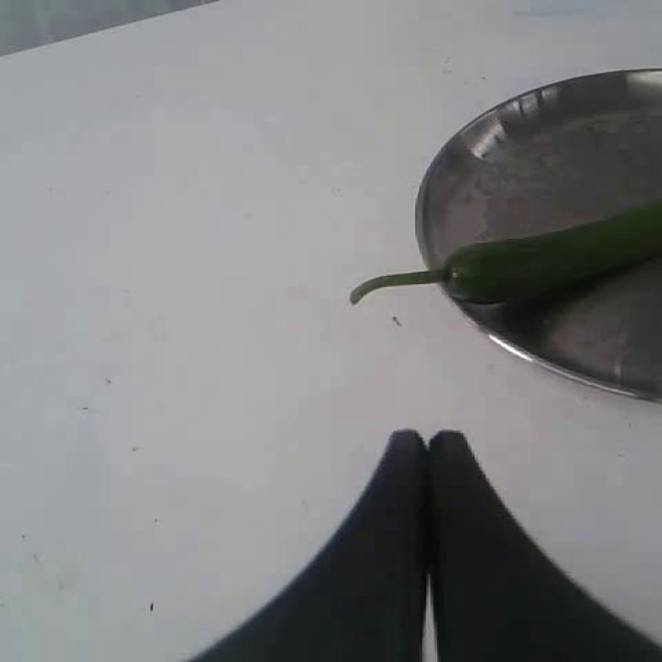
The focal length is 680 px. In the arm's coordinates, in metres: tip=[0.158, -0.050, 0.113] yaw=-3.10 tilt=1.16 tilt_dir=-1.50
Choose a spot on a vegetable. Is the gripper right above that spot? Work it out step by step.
Vegetable: at (571, 251)
Spot straight below the gripper: below the image
Offset right in the image ≈ 0.061 m
Offset up in the image ≈ 0.168 m
Image right, in the arm's axes = (cos(yaw), sin(yaw)) = (cos(-3.10), sin(-3.10)) = (-0.999, -0.042)
Image up, in the arm's axes = (-sin(yaw), cos(yaw)) = (0.042, -0.999)
Move = offset right × image right + offset up × image up = 0.061 × (-0.999, -0.042) + 0.168 × (0.042, -0.999) = (-0.054, -0.170) m
Target = tip + move = (0.158, -0.050) + (-0.054, -0.170) = (0.104, -0.220) m
Length of the move = √((-0.054)² + (-0.170)²) = 0.178 m
Lined up (within 0.02 m)? 0.178 ≥ 0.02, so no
